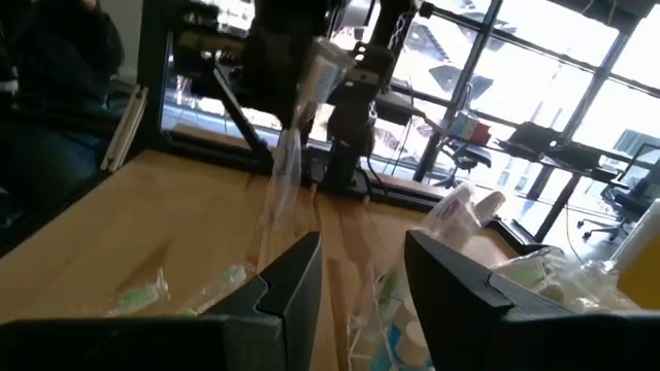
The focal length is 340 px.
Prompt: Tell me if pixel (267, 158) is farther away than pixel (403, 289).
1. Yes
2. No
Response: 1

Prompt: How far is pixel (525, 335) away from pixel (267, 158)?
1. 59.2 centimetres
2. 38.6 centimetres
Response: 1

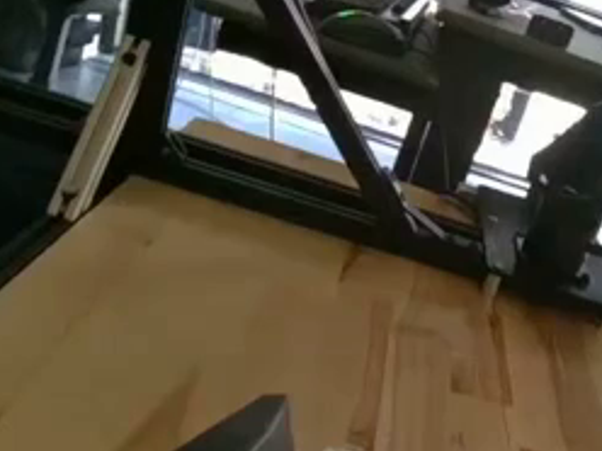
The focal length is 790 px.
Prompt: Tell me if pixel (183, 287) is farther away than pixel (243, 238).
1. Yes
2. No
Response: 2

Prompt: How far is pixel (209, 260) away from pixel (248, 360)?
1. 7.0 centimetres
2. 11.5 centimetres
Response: 2

